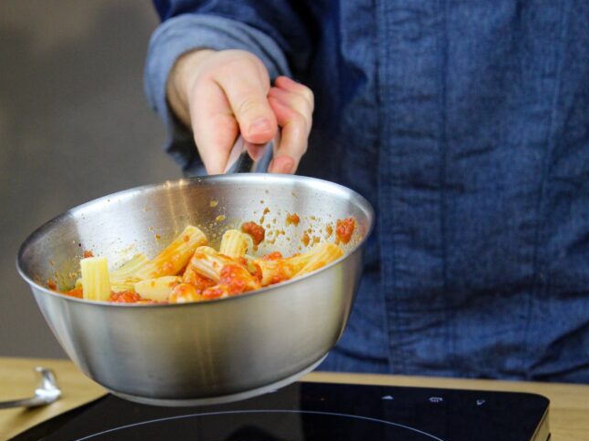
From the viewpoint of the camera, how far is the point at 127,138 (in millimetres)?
1830

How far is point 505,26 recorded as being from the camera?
33.4 inches

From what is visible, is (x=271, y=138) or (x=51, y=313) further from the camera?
(x=271, y=138)

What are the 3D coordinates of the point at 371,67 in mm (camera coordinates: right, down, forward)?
(79, -156, 895)

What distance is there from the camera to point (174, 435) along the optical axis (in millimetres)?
679

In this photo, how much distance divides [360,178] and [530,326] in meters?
0.24

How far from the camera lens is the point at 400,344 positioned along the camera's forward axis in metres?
0.96

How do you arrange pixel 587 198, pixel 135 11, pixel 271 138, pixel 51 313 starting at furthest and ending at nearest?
pixel 135 11 → pixel 587 198 → pixel 271 138 → pixel 51 313

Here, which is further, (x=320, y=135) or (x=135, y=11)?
(x=135, y=11)

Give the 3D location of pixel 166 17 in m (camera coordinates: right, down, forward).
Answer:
(-0.15, -0.23, 1.00)

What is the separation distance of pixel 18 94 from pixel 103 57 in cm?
21

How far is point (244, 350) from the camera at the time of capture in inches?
19.1

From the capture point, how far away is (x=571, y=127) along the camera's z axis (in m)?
0.87

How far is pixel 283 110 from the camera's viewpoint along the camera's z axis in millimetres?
723

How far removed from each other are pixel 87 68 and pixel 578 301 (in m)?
1.21

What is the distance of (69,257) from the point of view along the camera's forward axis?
0.62 meters

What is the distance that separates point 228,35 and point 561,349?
0.48m

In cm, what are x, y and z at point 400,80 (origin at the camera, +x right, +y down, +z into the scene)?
(11, -14, 88)

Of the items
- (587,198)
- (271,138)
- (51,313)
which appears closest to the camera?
(51,313)

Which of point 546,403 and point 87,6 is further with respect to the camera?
point 87,6

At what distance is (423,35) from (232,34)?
7.6 inches

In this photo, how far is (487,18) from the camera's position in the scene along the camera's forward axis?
0.85 meters

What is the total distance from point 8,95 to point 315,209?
4.60ft
